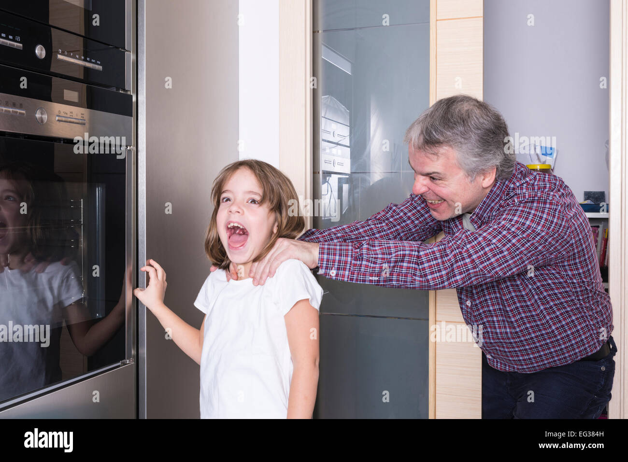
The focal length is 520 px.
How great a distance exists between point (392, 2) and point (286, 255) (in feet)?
3.45

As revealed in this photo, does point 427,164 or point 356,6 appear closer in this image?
point 427,164

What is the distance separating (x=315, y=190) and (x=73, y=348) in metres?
0.94

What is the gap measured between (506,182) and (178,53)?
1.06 m

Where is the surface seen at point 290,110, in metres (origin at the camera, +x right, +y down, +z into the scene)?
(-0.08, -0.42, 1.83)

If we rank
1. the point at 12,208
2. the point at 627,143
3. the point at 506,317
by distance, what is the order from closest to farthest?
the point at 12,208 → the point at 506,317 → the point at 627,143

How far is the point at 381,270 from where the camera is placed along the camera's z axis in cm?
127

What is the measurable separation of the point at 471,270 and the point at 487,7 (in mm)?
2240

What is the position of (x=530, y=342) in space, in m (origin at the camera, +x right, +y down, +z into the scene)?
(0.59, 0.30, 1.42)

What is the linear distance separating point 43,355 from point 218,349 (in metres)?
0.42

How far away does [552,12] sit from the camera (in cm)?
279

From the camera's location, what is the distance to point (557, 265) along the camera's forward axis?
1363mm

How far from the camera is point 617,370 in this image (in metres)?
1.74

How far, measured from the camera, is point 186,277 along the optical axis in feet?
5.47

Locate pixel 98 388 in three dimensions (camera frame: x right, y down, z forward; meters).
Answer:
(-0.58, 0.43, 1.40)

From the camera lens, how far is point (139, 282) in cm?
152

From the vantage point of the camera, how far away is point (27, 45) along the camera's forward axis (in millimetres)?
1206

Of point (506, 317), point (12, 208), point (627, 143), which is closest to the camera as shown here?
point (12, 208)

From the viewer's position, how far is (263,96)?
74.1 inches

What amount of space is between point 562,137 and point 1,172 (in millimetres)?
2691

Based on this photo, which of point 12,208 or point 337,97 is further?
point 337,97

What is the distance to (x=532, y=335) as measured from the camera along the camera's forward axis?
1.41 metres

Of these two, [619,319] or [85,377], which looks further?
[619,319]
